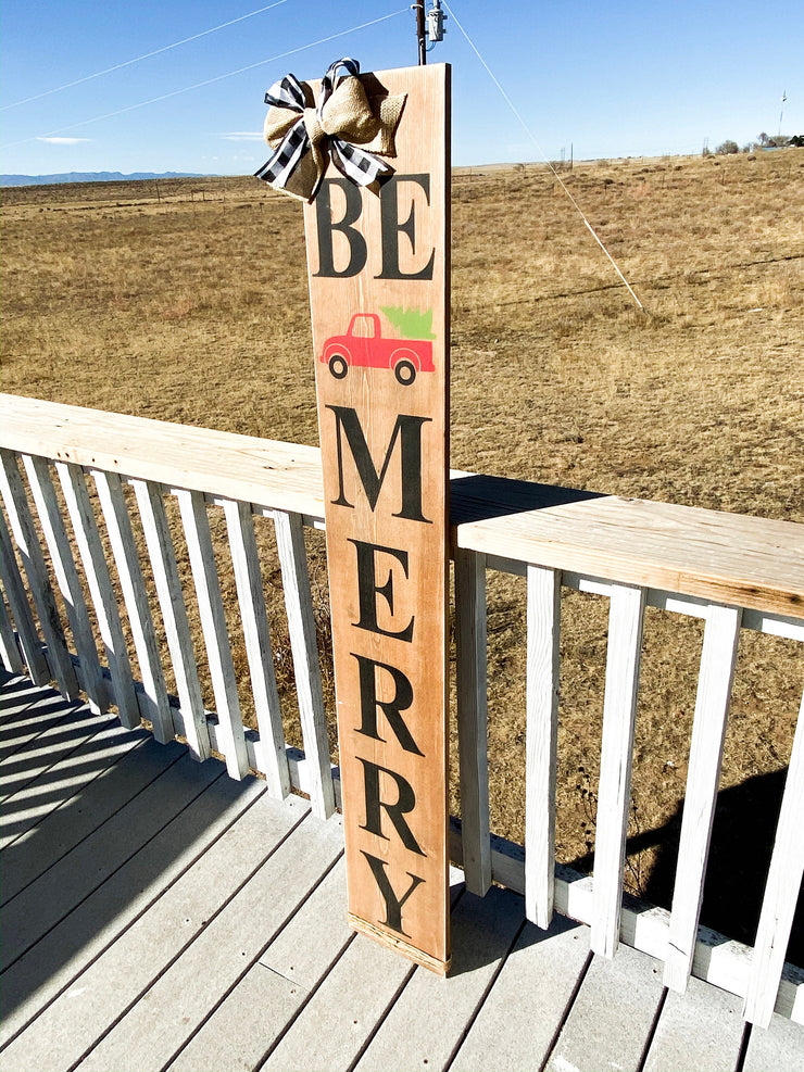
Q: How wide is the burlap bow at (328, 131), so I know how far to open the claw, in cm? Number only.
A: 25.9
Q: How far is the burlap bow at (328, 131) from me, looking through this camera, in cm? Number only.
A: 168.2
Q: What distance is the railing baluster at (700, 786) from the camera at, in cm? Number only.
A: 195.5
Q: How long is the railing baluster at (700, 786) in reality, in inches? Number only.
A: 27.2
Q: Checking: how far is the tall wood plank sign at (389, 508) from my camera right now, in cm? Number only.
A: 194.9
